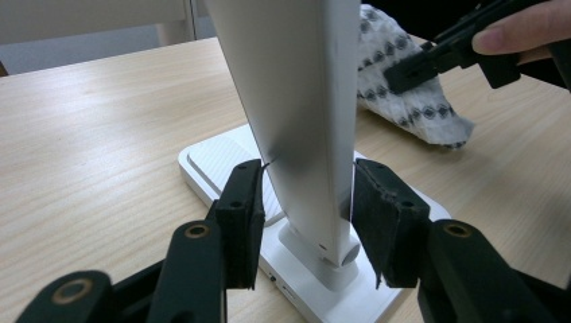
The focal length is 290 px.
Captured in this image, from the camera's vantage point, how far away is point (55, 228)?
0.185 meters

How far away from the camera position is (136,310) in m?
0.062

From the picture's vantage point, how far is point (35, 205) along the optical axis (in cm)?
19.8

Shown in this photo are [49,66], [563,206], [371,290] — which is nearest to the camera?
[371,290]

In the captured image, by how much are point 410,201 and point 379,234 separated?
0.045ft

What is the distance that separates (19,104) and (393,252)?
36.7cm

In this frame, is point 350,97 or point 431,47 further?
point 431,47

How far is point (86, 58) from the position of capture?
184.7 centimetres

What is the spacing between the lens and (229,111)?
30.0 cm

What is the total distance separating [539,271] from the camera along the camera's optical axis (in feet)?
0.610

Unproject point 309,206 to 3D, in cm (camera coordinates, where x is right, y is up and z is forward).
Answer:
(0.8, -1.6, 10.3)

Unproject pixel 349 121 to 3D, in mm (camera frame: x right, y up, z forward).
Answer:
(15, 10, 69)

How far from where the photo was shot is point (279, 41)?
0.197 feet

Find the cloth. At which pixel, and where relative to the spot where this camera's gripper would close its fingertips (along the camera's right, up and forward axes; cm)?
[412, 102], offset (10.0, 5.8, 13.8)

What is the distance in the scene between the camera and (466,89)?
37.3cm

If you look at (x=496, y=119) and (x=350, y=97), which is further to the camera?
(x=496, y=119)

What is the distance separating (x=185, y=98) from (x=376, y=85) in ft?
0.640

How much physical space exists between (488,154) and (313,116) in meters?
0.277
